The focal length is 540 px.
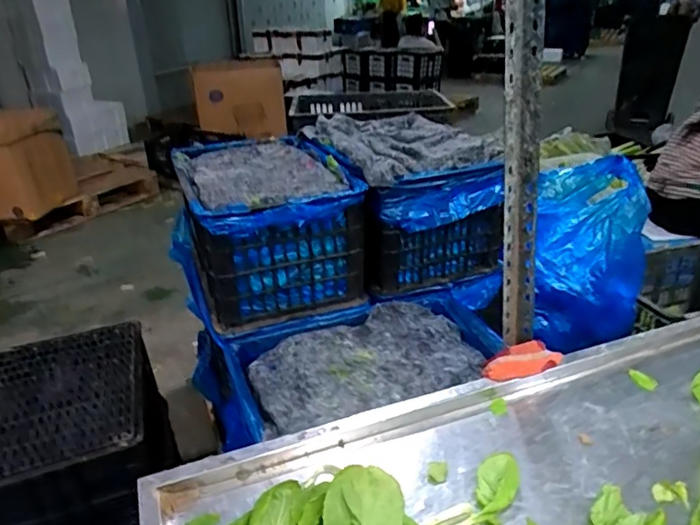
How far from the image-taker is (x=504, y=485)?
0.559 metres

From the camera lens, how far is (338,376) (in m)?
0.958

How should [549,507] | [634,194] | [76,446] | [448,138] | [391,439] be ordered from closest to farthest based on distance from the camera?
[549,507], [391,439], [76,446], [634,194], [448,138]

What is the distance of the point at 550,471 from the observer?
58.8 cm

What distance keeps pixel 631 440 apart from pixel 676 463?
0.156ft

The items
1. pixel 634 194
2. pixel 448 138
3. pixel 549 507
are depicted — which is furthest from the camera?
pixel 448 138

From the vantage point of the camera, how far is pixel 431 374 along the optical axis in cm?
95.9

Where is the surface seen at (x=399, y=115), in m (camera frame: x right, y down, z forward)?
(0.135, -0.405, 1.478)

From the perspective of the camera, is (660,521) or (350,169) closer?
(660,521)

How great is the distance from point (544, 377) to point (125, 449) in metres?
0.754

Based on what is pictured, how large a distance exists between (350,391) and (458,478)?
1.193ft

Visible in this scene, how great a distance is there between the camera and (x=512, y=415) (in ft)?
2.162

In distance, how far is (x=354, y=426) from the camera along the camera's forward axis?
2.074 ft

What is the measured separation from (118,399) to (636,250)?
1.161 meters

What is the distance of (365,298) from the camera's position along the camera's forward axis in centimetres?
117.0

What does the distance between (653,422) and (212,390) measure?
0.986m

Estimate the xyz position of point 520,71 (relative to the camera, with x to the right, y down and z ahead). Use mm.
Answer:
(179, -200, 563)

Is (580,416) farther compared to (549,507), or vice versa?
(580,416)

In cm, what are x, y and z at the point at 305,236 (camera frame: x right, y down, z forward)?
(-8.6, -5.0, 103.6)

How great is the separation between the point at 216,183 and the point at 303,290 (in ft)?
0.938

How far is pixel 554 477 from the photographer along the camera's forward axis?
58.2 cm

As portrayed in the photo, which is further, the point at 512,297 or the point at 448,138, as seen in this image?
the point at 448,138

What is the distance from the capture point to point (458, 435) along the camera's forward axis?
63.1cm
